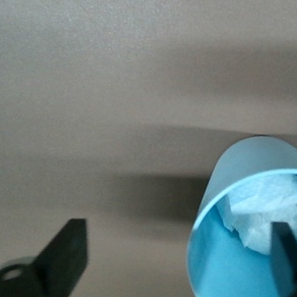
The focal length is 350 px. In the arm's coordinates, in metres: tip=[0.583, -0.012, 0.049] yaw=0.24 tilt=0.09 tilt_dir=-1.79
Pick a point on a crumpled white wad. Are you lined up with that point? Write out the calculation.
Crumpled white wad: at (270, 209)
Spot straight below the gripper: (187, 196)
Error right in the image ≈ 0.045 m
Error up in the image ≈ 0.011 m, ignoring height (the point only appears below the landing spot because of the viewpoint)
Image right, in the arm's axes = (cos(yaw), sin(yaw)) = (cos(0.24), sin(0.24)) = (0.971, 0.238)
Image up, in the arm's axes = (-sin(yaw), cos(yaw)) = (-0.238, 0.971)
Move = error right × image right + error up × image up = 0.045 × (0.971, 0.238) + 0.011 × (-0.238, 0.971) = (0.041, 0.021) m
New position = tip + move = (0.583, -0.012) + (0.041, 0.021) = (0.624, 0.009) m
Distance to move = √(0.041² + 0.021²) = 0.046 m
Lined up (within 0.02 m)? 0.046 ≥ 0.02, so no
